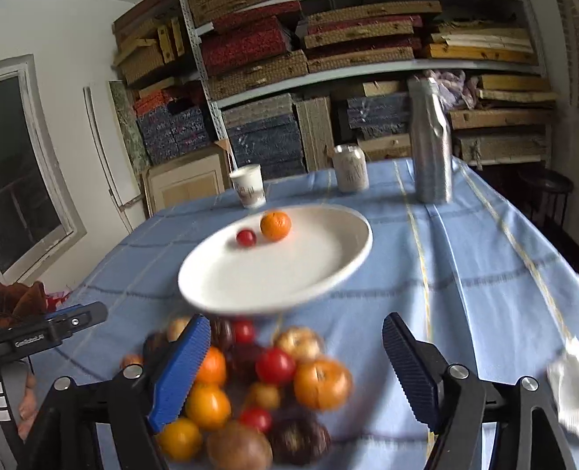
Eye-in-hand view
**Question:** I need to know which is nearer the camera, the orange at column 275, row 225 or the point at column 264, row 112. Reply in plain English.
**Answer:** The orange at column 275, row 225 is nearer.

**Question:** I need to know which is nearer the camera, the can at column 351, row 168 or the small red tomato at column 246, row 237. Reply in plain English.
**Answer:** The small red tomato is nearer.

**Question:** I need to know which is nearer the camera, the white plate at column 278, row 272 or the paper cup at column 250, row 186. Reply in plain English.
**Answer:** The white plate is nearer.

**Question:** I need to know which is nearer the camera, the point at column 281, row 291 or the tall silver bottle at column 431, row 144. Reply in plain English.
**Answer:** The point at column 281, row 291 is nearer.

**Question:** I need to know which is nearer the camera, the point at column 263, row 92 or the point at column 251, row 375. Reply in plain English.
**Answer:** The point at column 251, row 375 is nearer.

